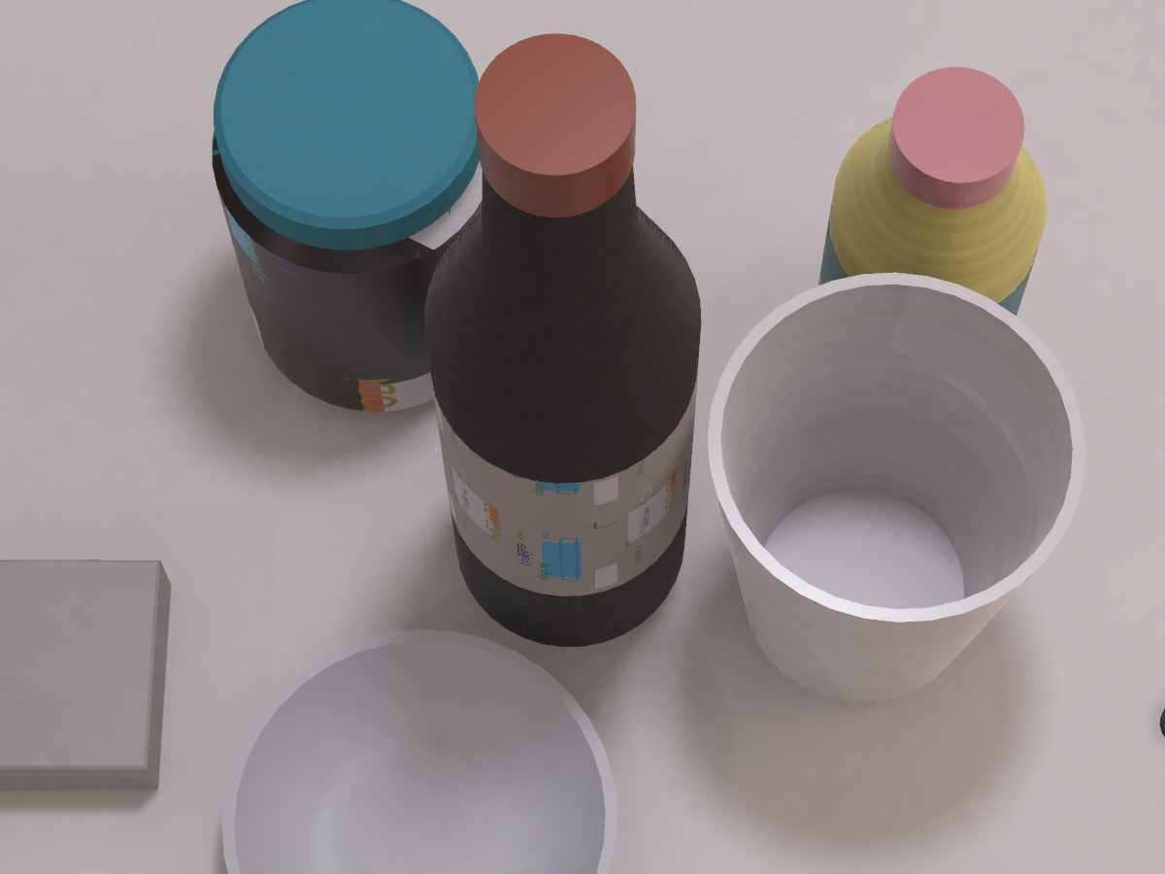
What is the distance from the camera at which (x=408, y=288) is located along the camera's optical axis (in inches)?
26.57

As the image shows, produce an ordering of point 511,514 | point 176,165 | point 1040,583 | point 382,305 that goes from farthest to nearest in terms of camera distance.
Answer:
point 176,165
point 1040,583
point 382,305
point 511,514

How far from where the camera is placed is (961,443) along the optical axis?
0.69 meters

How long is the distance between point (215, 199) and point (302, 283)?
0.11 m

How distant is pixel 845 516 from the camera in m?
0.73

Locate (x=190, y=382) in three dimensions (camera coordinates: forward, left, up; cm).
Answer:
(74.9, 10.5, 1.5)

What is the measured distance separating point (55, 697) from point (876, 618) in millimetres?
213

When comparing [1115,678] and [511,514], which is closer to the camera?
[511,514]

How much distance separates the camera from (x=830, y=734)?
0.71m

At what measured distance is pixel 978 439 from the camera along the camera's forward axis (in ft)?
2.24

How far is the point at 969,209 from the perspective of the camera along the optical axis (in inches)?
25.37

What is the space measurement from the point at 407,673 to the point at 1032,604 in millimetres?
163

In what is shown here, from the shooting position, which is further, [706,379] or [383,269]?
[706,379]

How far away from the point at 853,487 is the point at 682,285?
0.500 feet

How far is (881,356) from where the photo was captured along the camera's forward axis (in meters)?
0.67

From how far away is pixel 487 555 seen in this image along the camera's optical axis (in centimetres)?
67.7

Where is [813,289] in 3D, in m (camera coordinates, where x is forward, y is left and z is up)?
(0.645, -0.053, 0.034)

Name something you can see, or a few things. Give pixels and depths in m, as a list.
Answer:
- cup (889,476): 0.722 m
- bottle (564,357): 0.573 m
